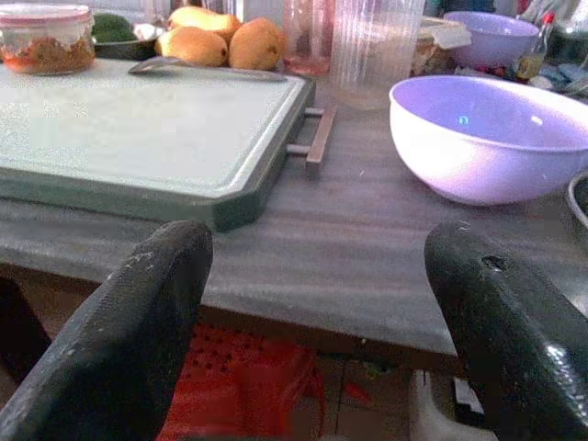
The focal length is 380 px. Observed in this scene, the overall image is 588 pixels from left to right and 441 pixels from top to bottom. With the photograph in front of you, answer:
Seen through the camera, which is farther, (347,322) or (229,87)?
(229,87)

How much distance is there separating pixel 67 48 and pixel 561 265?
0.49 m

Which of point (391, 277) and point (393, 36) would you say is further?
point (393, 36)

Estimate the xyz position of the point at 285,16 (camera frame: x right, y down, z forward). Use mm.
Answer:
(-13, -277, 511)

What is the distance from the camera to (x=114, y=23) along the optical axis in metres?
0.54

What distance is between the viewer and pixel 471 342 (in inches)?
3.03

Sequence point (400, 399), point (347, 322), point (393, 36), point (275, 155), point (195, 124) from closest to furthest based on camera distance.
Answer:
point (347, 322) → point (275, 155) → point (195, 124) → point (393, 36) → point (400, 399)

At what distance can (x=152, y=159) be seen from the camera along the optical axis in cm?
26.3

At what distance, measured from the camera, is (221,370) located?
43.6 centimetres

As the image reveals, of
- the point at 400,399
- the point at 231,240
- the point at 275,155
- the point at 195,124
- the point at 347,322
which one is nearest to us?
the point at 347,322

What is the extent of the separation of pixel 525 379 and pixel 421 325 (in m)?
0.13

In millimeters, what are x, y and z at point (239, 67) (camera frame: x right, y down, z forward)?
(-68, -188, 462)

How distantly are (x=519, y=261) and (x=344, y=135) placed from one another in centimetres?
29.6

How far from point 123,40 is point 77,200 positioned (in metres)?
0.40

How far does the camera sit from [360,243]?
0.23 metres

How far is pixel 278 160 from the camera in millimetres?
285

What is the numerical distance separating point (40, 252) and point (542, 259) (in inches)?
11.53

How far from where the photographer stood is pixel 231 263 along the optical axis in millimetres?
212

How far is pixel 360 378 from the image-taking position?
2.884 ft

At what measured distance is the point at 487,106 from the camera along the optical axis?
0.30 metres

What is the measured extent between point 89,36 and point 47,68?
0.06 metres

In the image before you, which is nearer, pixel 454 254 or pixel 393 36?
pixel 454 254

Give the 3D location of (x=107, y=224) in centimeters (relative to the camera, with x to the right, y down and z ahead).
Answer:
(-11.6, 0.3, 23.4)
